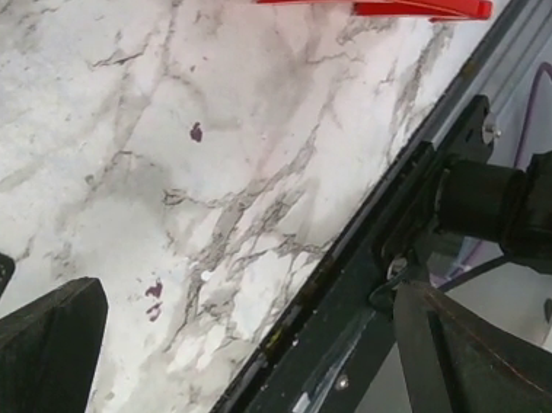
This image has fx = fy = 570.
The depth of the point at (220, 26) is 10.8 in.
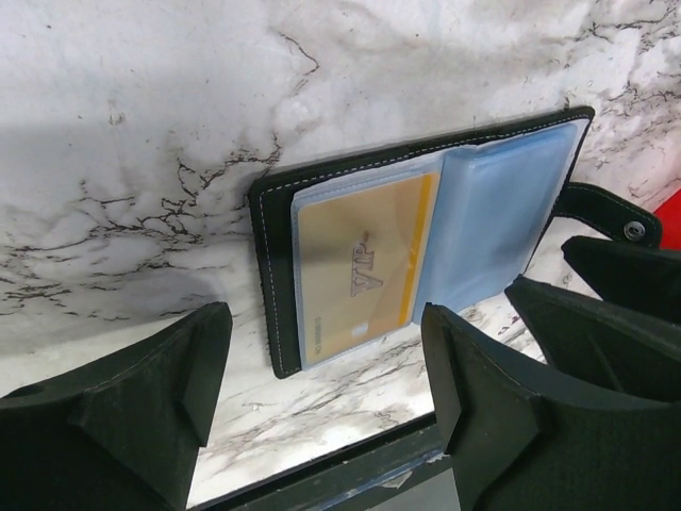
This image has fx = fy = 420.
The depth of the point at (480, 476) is 3.6 in.
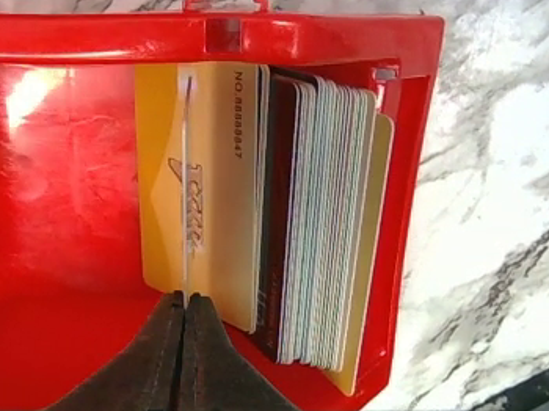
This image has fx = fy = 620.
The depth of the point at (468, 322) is 9.4 in.
